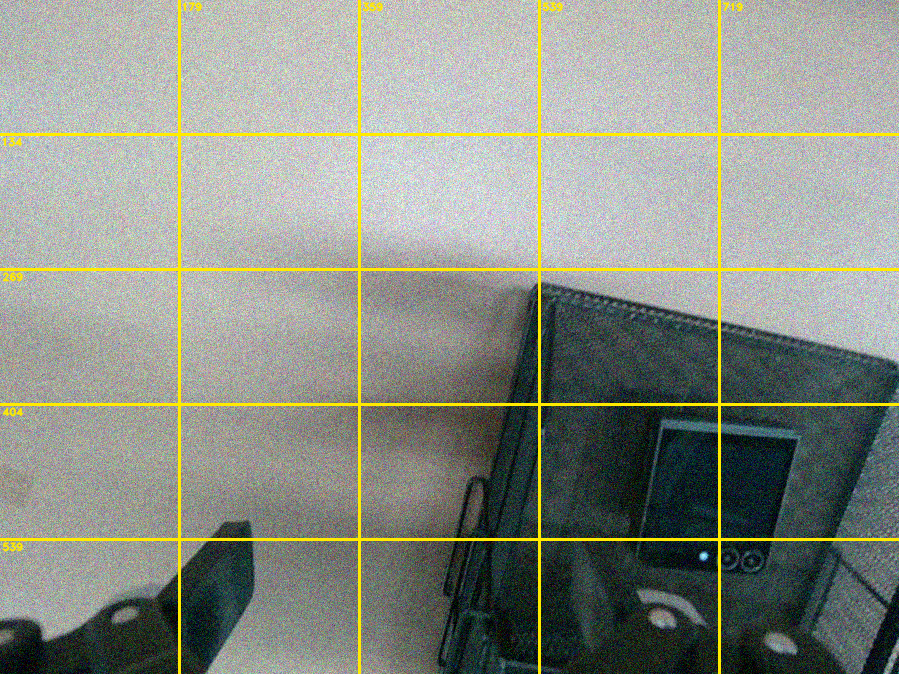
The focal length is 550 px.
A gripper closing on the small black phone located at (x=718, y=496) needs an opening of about 7cm.
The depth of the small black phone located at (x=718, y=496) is 28cm.
